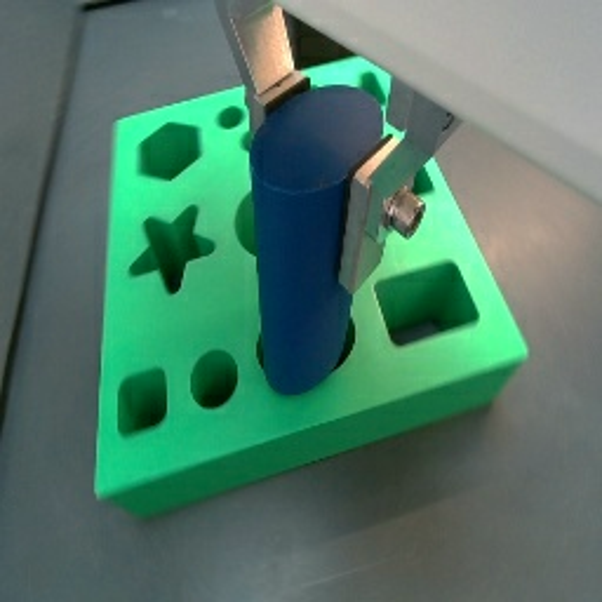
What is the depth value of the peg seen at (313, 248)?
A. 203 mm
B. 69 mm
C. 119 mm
C
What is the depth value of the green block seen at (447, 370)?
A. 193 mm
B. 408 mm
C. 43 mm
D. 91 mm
A
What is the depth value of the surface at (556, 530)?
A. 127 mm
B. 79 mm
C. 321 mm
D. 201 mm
D
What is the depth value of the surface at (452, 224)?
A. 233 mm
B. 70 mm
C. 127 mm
A
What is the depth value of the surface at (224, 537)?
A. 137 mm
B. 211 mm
B
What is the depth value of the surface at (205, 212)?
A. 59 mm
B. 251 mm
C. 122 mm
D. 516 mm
B
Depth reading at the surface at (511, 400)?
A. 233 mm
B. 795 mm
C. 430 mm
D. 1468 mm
A
